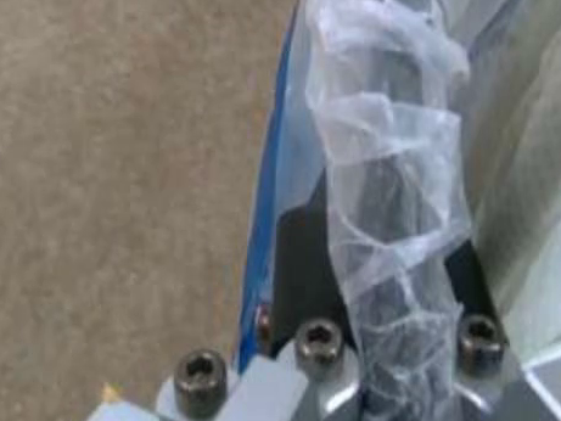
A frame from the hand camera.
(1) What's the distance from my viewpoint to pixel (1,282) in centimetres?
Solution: 31.5 cm
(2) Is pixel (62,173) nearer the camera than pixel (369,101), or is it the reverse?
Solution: Pixel (369,101)
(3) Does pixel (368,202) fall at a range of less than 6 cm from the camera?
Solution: No
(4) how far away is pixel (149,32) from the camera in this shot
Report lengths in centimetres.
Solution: 35.8 cm
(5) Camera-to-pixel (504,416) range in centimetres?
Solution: 9.1 cm
